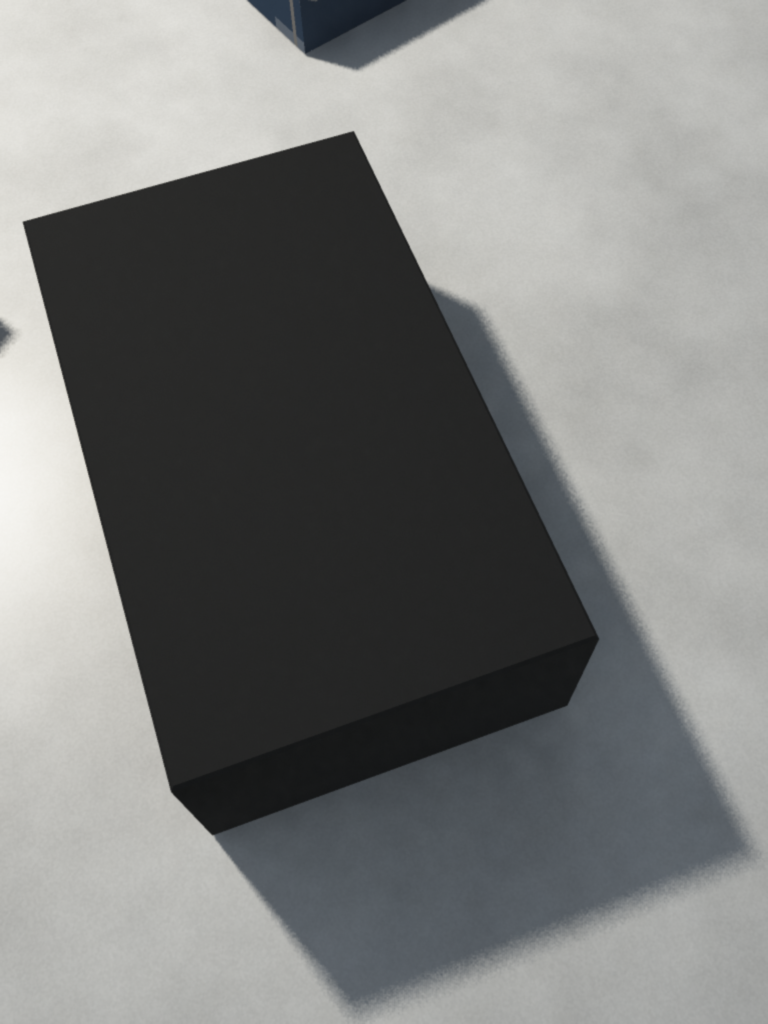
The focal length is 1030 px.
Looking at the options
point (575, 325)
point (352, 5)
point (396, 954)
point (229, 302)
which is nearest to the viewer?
point (396, 954)

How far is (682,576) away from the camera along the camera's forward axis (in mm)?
270

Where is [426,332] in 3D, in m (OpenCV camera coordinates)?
(0.010, -0.043, 0.247)

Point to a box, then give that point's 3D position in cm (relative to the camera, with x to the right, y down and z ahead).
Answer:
[298, 484], at (-1.9, -0.6, 22.8)

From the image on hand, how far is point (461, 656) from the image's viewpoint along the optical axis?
0.687 ft

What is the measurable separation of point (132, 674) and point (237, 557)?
6.0 centimetres

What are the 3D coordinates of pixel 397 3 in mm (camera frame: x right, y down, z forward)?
(5, -184, 372)

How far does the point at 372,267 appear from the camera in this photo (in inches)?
10.07

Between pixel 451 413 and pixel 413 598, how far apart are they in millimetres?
47

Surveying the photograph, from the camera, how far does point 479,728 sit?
0.24 meters

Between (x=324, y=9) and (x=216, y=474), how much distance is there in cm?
20.6

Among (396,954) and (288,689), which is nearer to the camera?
(288,689)

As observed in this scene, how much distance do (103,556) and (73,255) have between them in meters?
0.08

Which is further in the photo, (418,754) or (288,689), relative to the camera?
(418,754)

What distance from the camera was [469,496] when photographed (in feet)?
0.74

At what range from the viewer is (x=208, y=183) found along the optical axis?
0.27m

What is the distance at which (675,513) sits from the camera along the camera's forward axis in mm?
278

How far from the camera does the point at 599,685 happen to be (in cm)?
25.7
